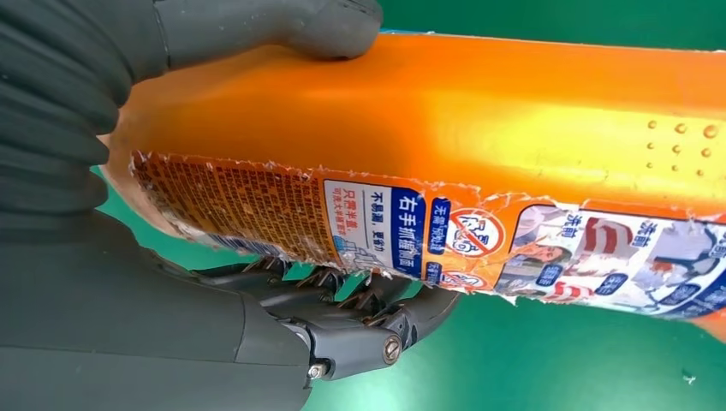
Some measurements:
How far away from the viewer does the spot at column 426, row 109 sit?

3.8 inches

